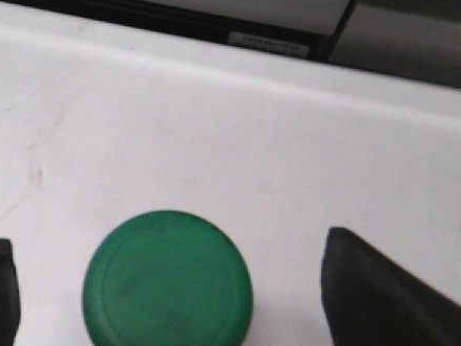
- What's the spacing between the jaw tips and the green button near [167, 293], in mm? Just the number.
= 5
